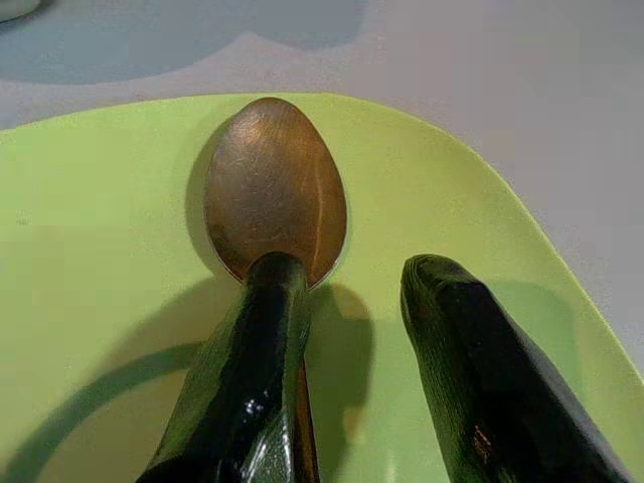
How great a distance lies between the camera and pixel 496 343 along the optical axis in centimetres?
6.5

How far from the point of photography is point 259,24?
0.518 ft

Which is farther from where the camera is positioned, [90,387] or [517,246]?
[517,246]

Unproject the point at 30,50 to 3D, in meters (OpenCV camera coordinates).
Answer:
(-0.091, -0.058, 0.126)

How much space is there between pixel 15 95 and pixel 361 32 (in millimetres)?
126

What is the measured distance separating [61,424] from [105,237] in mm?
42

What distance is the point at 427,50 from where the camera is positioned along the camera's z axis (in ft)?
0.574

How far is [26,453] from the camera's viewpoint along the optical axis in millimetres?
85

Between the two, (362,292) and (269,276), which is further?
(362,292)

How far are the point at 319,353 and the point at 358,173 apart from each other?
5.3cm

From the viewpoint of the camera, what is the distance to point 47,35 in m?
0.131

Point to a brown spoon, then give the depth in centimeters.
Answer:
[275,186], 11.7 centimeters

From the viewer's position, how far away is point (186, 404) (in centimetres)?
6.2

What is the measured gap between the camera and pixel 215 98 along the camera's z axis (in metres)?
0.117

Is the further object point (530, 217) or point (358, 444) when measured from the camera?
point (530, 217)

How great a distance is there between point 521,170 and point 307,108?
8.1cm

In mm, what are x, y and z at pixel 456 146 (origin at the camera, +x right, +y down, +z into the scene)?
(45, -31, 137)

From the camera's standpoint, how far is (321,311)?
10.9 centimetres
